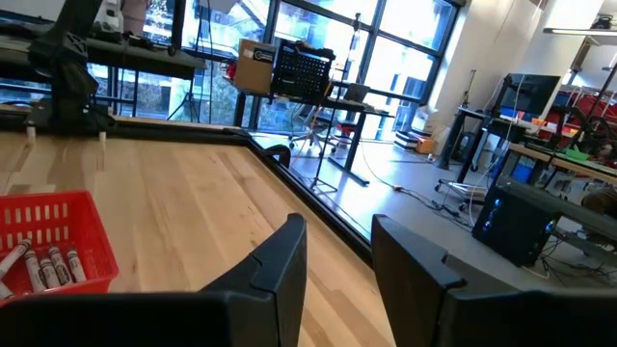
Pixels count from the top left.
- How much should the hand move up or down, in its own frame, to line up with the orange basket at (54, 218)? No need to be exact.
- 10 centimeters down.
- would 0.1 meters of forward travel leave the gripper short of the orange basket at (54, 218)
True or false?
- True.
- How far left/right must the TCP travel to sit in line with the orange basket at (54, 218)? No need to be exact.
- 28 centimeters to the left.
